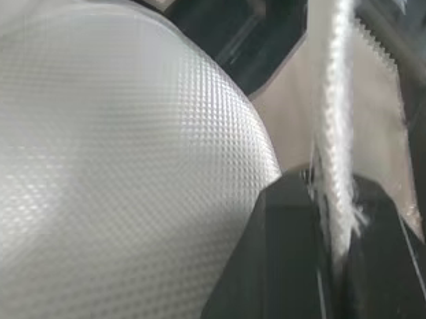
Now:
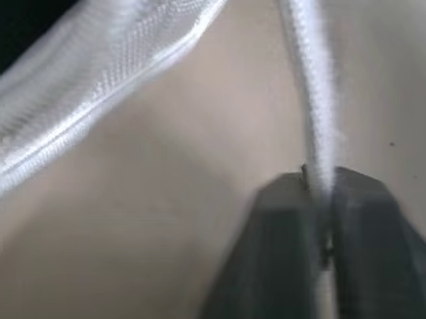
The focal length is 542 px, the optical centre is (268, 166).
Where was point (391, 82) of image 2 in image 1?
hidden
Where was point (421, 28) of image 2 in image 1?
hidden
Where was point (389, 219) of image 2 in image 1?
on the gripper
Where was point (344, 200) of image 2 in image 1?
on the gripper
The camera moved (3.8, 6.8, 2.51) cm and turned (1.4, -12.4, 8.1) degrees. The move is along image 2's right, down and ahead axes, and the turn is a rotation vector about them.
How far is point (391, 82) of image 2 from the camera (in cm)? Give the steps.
Same point in image 1: hidden, so can't triangulate
Estimated depth ≈ 18.6 cm
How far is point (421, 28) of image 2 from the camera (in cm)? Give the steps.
Same point in image 1: hidden, so can't triangulate
Estimated depth ≈ 22.9 cm
